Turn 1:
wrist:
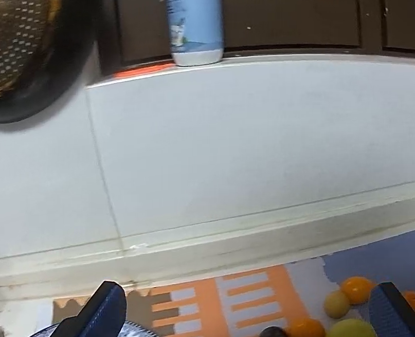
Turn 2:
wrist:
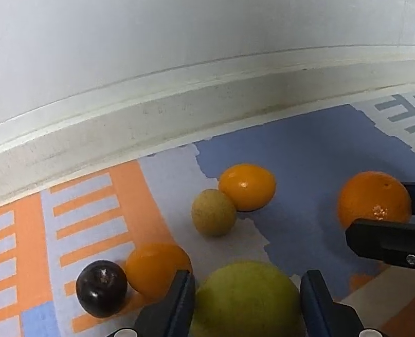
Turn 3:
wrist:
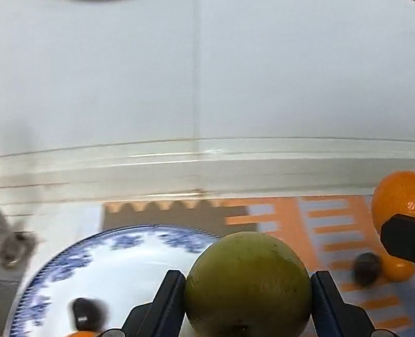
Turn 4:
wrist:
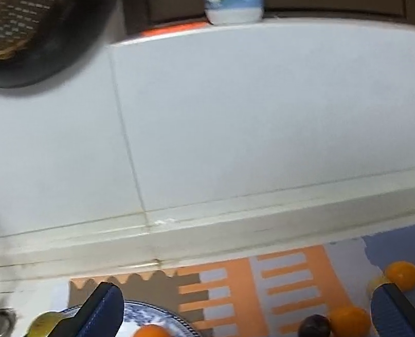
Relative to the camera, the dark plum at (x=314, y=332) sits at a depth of 9 inches.
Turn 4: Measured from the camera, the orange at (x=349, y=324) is 8 inches away.
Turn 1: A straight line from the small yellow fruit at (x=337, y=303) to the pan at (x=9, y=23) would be 17 inches long.
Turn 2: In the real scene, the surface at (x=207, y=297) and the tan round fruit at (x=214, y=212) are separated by 3 inches, point to point.
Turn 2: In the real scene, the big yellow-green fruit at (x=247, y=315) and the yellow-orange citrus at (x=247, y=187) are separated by 4 inches, point to point.
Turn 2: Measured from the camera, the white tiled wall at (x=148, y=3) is 9 inches away.
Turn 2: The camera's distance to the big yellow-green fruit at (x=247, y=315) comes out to 4 inches.
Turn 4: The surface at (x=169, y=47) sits 11 inches from the camera.
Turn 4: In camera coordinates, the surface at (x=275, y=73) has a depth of 12 inches.
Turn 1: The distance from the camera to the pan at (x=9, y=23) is 9 inches.
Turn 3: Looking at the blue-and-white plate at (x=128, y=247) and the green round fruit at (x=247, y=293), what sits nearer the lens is the green round fruit.
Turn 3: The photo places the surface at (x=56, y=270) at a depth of 10 inches.
